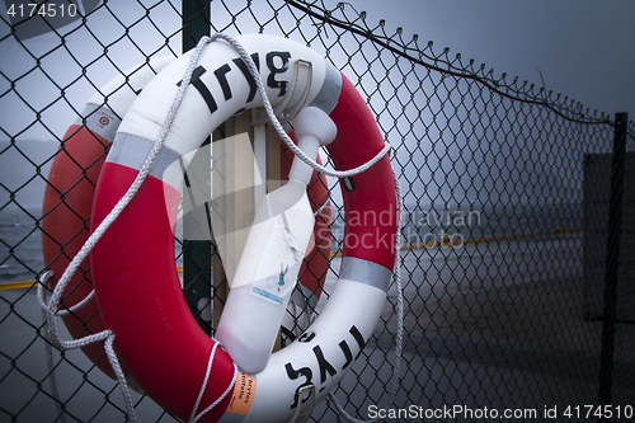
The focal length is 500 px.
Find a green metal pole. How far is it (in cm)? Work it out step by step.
Pixel: (612, 261)
Endpoints: (602, 421), (622, 113)
Size in pixels = sqrt((622 - 602)^2 + (421 - 113)^2) = 309 px
Real size: about 127.7 cm
Distance from the camera = focal length * real size / size in pixels = 500 * 127.7 / 309 = 206.6 cm
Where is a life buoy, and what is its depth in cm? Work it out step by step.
Pixel: (80, 197)
Endpoints: (45, 189), (329, 240)
Size in pixels = sqrt((329 - 45)^2 + (240 - 189)^2) = 289 px
Real size: about 63.1 cm
Distance from the camera = focal length * real size / size in pixels = 500 * 63.1 / 289 = 109.2 cm
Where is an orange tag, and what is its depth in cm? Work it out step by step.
Pixel: (241, 394)
Endpoints: (238, 413), (247, 374)
Size in pixels = sqrt((247 - 238)^2 + (413 - 374)^2) = 40 px
Real size: about 8.0 cm
Distance from the camera = focal length * real size / size in pixels = 500 * 8.0 / 40 = 100.0 cm
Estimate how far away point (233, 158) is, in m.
1.125
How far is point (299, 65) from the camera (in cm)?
110.4
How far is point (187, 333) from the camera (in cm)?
95.1
